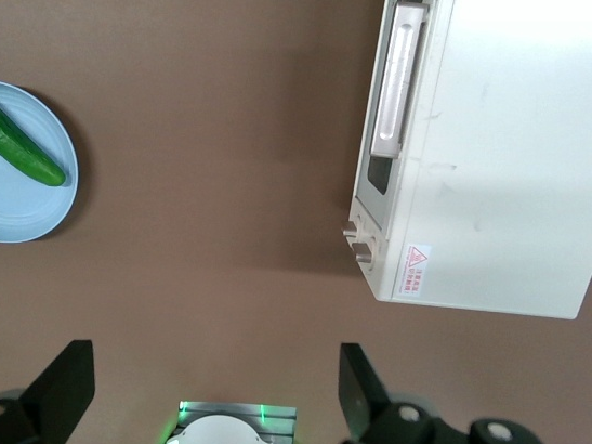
Query: so is the silver handle at (410, 14) left of the tool tip or what
Result: no
Query: In the wrist cam view, is the silver handle at (410, 14) up or down from where the gripper points, and by how much (centimetres)? A rough figure will do. Number only. Positive means up.
Result: 18
Query: From the fingertips, how far forward (along the gripper axis) is the silver handle at (410, 14) (centimetres)? A rough figure will do. Number only.
Result: 22
